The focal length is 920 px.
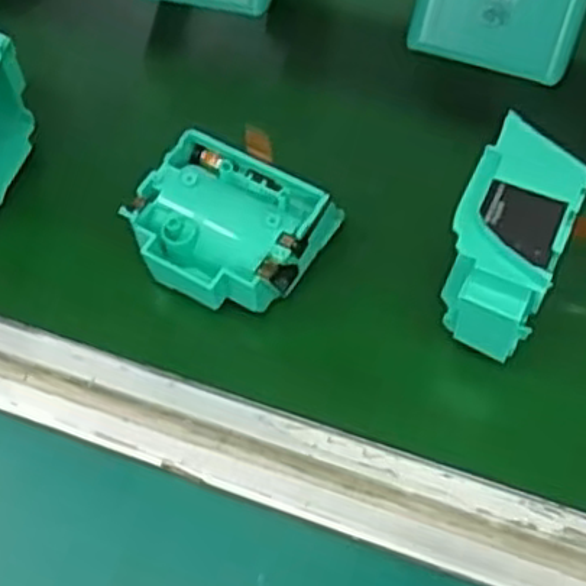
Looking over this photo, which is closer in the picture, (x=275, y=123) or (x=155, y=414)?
(x=155, y=414)

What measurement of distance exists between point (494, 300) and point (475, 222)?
0.099 feet

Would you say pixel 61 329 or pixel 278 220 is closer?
pixel 278 220

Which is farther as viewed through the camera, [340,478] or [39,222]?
[39,222]

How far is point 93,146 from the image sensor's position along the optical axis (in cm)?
45.7

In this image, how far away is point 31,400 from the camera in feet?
1.267

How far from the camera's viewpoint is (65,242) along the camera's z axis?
1.459 feet

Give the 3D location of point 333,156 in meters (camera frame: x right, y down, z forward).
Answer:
(0.020, -0.067, 0.449)

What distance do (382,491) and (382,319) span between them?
8.1cm

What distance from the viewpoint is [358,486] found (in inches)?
14.33

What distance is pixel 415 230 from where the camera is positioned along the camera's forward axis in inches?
16.77

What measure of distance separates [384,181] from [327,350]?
9.1 centimetres

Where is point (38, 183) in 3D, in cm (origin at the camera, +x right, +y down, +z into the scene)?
(-12.7, -5.5, 45.1)

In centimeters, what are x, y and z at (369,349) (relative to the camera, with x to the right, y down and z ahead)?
(3.4, 2.5, 40.8)

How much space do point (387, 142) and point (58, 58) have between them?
18.7 cm

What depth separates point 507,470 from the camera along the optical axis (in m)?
0.397

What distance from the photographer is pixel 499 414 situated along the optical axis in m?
0.400

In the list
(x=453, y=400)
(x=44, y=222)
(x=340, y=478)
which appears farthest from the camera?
(x=44, y=222)

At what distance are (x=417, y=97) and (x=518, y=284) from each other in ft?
0.551

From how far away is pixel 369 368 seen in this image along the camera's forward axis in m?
0.407

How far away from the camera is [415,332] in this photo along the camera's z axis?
1.337ft

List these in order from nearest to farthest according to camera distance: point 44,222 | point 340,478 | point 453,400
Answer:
point 340,478
point 453,400
point 44,222

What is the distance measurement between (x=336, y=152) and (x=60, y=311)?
0.156 metres
